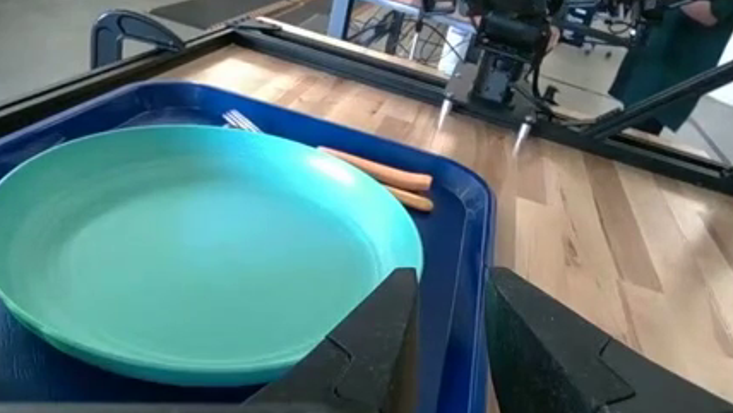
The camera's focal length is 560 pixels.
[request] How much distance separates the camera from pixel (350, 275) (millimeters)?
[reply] Approx. 369 mm.
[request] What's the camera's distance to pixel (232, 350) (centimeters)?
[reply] Approx. 29 cm.
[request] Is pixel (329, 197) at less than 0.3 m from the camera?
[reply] Nope.
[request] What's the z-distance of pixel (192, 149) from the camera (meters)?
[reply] Approx. 0.44 m.
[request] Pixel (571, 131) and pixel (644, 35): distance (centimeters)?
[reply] Approx. 130 cm.
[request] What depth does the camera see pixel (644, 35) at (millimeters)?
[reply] Approx. 1759 mm.
